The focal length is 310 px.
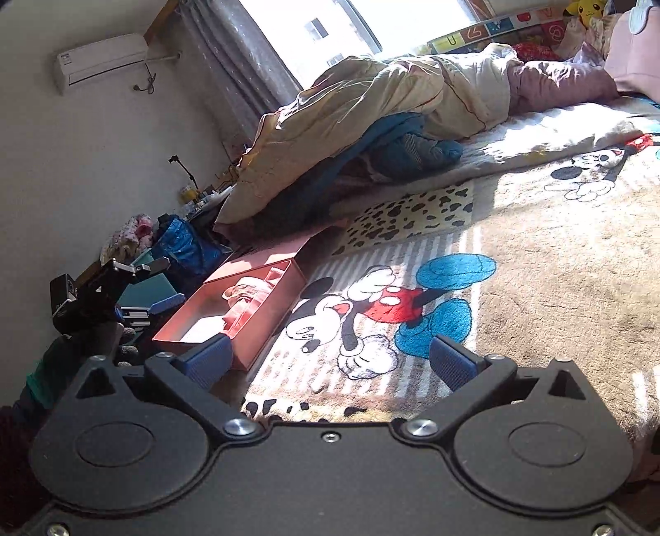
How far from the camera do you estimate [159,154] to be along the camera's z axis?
1.941 m

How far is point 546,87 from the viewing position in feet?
2.196

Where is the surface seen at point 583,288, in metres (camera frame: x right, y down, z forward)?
(0.271, 0.025, 0.248)

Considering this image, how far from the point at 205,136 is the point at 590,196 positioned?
265.4 centimetres

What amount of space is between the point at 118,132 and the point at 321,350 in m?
2.269

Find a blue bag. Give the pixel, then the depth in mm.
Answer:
(186, 243), 1532 mm

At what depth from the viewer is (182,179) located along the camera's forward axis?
207.4 centimetres

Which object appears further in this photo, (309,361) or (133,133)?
(133,133)

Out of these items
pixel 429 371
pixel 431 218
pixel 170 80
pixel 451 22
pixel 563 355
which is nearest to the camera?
pixel 563 355

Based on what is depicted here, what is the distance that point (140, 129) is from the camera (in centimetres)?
182.7

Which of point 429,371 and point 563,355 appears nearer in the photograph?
point 563,355

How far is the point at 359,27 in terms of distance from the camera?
1577mm

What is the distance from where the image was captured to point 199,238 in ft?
5.388

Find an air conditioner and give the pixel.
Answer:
(103, 62)

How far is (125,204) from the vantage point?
5.550ft

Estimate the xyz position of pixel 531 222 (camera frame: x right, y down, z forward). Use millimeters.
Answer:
(300, -66, 387)

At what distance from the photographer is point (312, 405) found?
34.4cm

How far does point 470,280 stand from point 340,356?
197 mm

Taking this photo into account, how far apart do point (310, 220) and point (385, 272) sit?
19.20 inches
